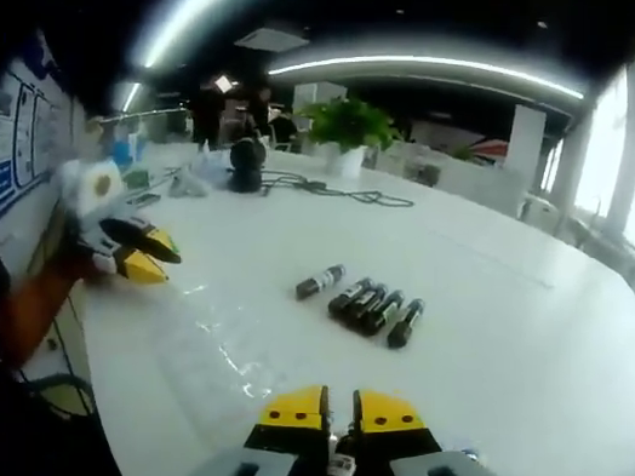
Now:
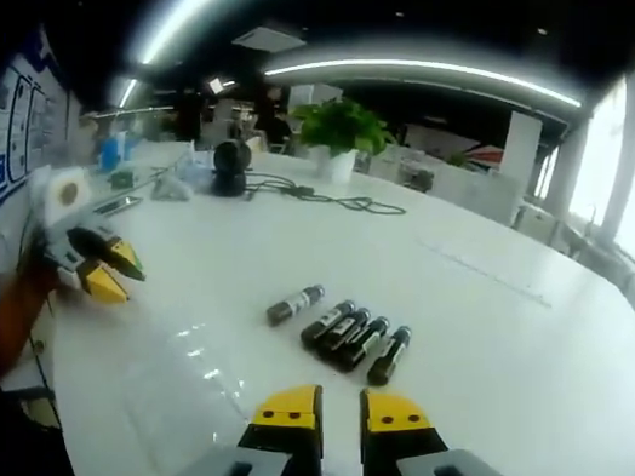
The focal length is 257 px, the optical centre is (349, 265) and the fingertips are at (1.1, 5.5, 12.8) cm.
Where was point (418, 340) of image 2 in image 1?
[431, 311]
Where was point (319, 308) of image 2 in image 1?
[342, 284]
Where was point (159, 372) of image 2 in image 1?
[196, 343]
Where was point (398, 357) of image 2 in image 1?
[413, 323]
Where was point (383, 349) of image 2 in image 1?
[401, 316]
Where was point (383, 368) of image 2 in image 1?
[402, 330]
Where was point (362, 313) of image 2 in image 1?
[380, 288]
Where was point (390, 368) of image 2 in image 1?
[408, 331]
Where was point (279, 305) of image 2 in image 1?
[307, 282]
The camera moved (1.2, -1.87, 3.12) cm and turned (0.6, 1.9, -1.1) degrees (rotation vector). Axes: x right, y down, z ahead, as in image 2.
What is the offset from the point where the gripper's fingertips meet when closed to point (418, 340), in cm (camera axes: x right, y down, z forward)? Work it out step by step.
Match in image 1: (431, 311)
Lens distortion: too large to triangulate
Depth by eye ≈ 24.7 cm
Right of the camera ≈ 7.0 cm
Down from the camera ≈ 7.6 cm
From the fingertips = (right, down, depth) - fingertips = (7.0, 7.6, 24.7) - (1.1, 5.5, 12.8) = (5.9, 2.1, 11.9) cm
If I closed now, would that point be between the fingertips? no
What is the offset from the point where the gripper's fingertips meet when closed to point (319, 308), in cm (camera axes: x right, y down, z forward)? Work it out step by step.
Match in image 1: (342, 284)
Lens distortion: small
Corrected for the turn = (342, 284) rotated by (-0.6, -1.9, 1.1) degrees = (333, 287)
Shift in y = 287 - 308 = -21 px
Pixels from centre = 287 - 265 = 22 px
Depth = (focal length * move down - pixels from centre * move ahead) / shift = (257 * (-1.87) - 22 * 3.12) / (-21) = (-480.59 - 68.64) / (-21) = -549.23 / (-21) = 26.2 cm
Right of the camera = (x - centre x) * depth / focal length = (319 - 349) * 26.2 / 257 = -3.1 cm
Down from the camera = (y - centre y) * depth / focal length = (308 - 265) * 26.2 / 257 = 4.4 cm
From the fingertips = (right, down, depth) - fingertips = (-3.1, 4.4, 26.2) - (1.1, 5.5, 12.8) = (-4.2, -1.1, 13.4) cm
If I closed now, would that point be between the fingertips? no
